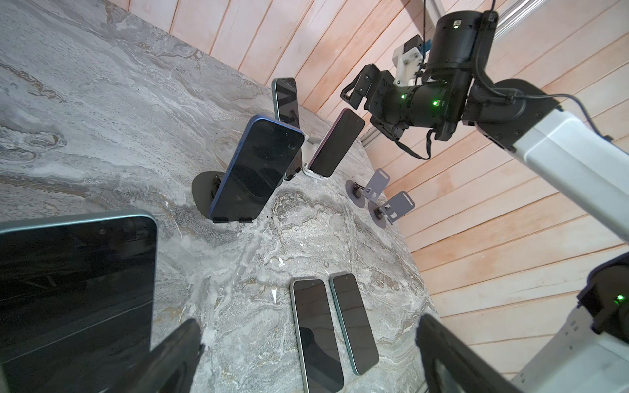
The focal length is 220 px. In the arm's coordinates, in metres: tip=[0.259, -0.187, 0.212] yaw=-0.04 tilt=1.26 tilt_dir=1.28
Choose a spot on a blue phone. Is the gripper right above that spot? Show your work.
Blue phone: pixel (272, 141)
Spot straight below the gripper: (174, 373)
Gap right in the picture ≈ -0.006 m (as if seen from straight overhead; perspective puts the point's pixel right of the landing spot)
Gap up in the picture ≈ 0.181 m
Picture right, in the arm's axes = (cos(yaw), sin(yaw)) = (cos(-0.04), sin(-0.04)) = (0.999, -0.040)
Picture up, in the arm's axes = (-sin(yaw), cos(yaw)) = (0.040, 0.999)
Move = gap right * picture right + gap up * picture up = -0.006 * (0.999, -0.040) + 0.181 * (0.040, 0.999) = (0.001, 0.181) m
Goal = tip + move = (0.259, -0.187) + (0.001, 0.181) = (0.260, -0.006) m
Distance to move = sqrt(0.001^2 + 0.181^2) = 0.181 m
Lined up (within 0.02 m)? 0.181 >= 0.02, so no
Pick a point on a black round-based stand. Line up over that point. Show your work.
Black round-based stand: pixel (206, 183)
Spot straight below the gripper: (174, 373)
Gap right in the picture ≈ -0.035 m (as if seen from straight overhead; perspective puts the point's pixel right of the landing spot)
Gap up in the picture ≈ 0.214 m
Picture right, in the arm's axes = (cos(yaw), sin(yaw)) = (cos(-0.04), sin(-0.04)) = (0.999, -0.040)
Picture up, in the arm's axes = (-sin(yaw), cos(yaw)) = (0.040, 0.999)
Move = gap right * picture right + gap up * picture up = -0.035 * (0.999, -0.040) + 0.214 * (0.040, 0.999) = (-0.026, 0.215) m
Goal = tip + move = (0.259, -0.187) + (-0.026, 0.215) = (0.233, 0.028) m
Distance to move = sqrt((-0.026)^2 + 0.215^2) = 0.217 m
Lined up before moving (within 0.02 m)? 0.217 >= 0.02, so no
